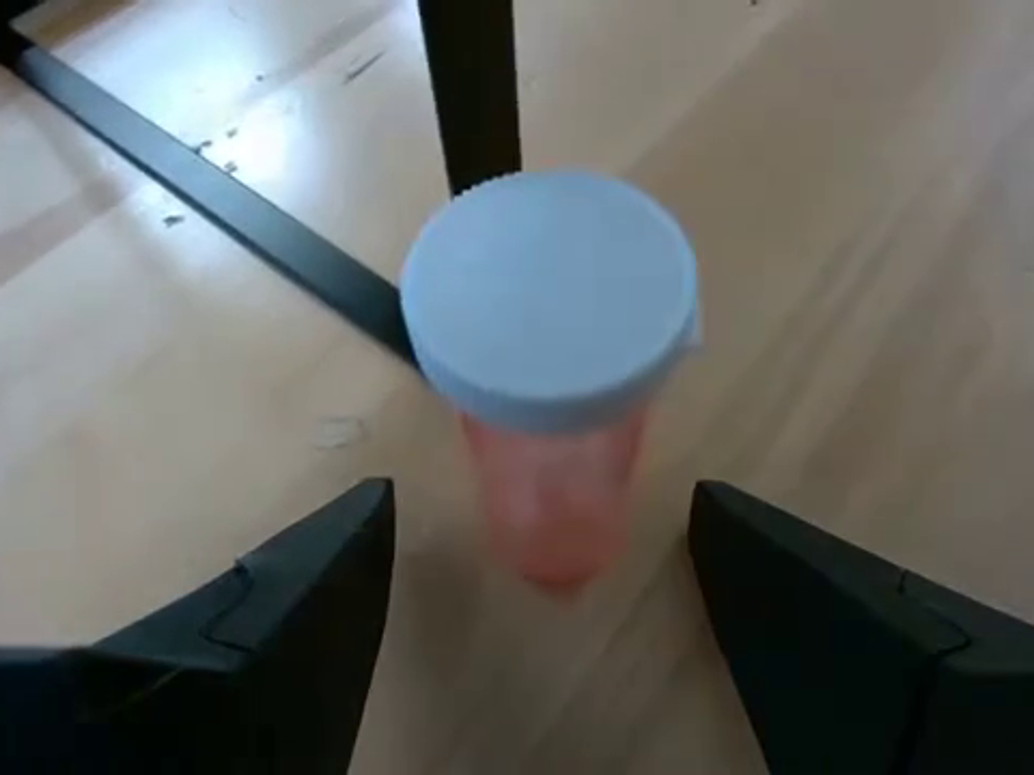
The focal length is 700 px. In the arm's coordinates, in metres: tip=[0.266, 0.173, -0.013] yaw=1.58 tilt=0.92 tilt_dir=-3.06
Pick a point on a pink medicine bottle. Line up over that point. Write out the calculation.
Pink medicine bottle: pixel (548, 270)
Where the gripper would land: (558, 514)
Error right in the picture ≈ 0.000 m
Error up in the picture ≈ -0.001 m
Picture right, in the arm's axes = (cos(yaw), sin(yaw)) = (cos(1.58), sin(1.58)) = (-0.009, 1.000)
Picture up, in the arm's axes = (-sin(yaw), cos(yaw)) = (-1.000, -0.009)
Move = error right × picture right + error up × picture up = 0.000 × (-0.009, 1.000) + (-0.001) × (-1.000, -0.009) = (0.001, 0.000) m
Target = tip + move = (0.266, 0.173) + (0.001, 0.000) = (0.267, 0.173) m
Distance to move = √(0.001² + 0.000²) = 0.001 m
Lined up before the move (within 0.02 m)? 0.001 < 0.02, so yes
